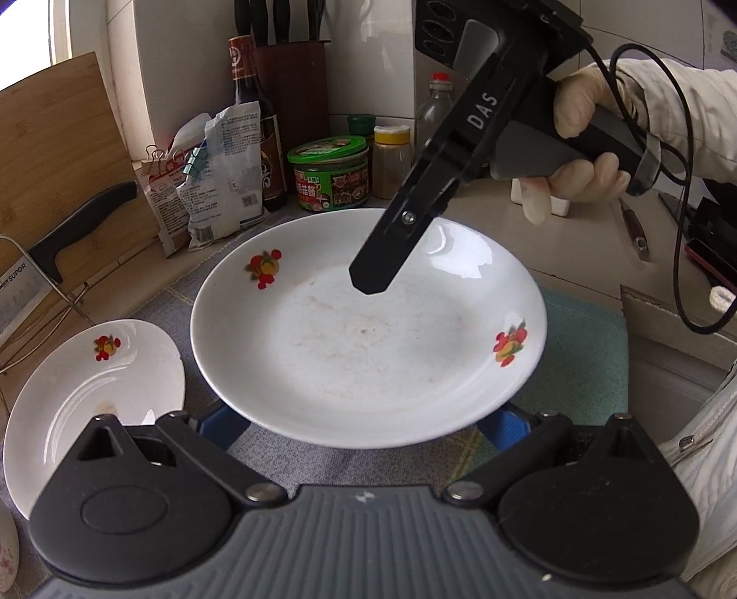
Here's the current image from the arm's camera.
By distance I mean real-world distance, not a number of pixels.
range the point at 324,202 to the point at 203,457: 377 millimetres
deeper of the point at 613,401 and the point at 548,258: the point at 548,258
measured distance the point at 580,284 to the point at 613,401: 143 millimetres
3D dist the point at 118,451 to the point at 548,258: 381 millimetres
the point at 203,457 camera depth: 69 millimetres
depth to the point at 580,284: 294 millimetres
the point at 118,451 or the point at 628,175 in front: the point at 118,451
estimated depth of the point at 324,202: 407 millimetres
